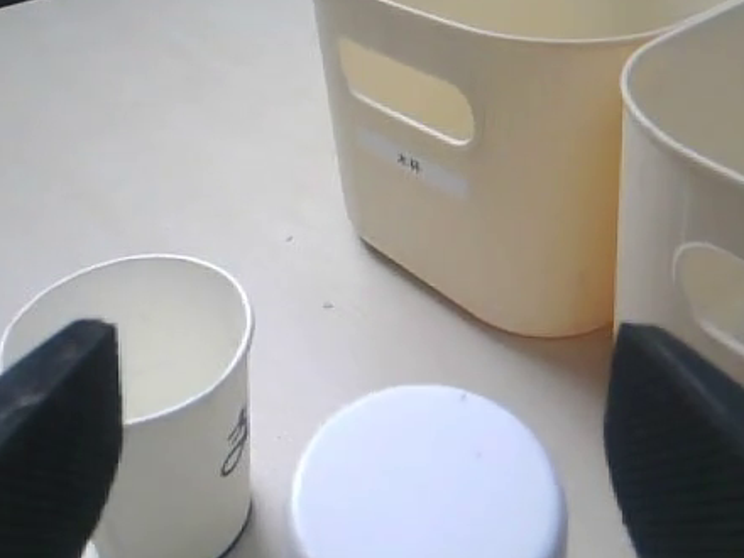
(1) Which side edge of the image does the paper cup at (178, 509) manage to be nearer to than the white cap at (430, 496), right or left?
A. right
B. left
Solution: B
(2) For the paper cup at (178, 509) and the white cap at (430, 496) to be equally far from the camera by moving only the white cap at (430, 496), should the white cap at (430, 496) go toward the camera or away from the camera?
A. toward the camera
B. away from the camera
Solution: B
(3) In image pixels, stepping by dx = x of the paper cup at (178, 509) minus x of the white cap at (430, 496) moves you which way, left or right?
A. right
B. left
Solution: B
(4) If a ripple spread out evenly in all directions from the camera, which object would it pass second, the paper cup at (178, 509) or the white cap at (430, 496)?
A. the white cap
B. the paper cup
Solution: B
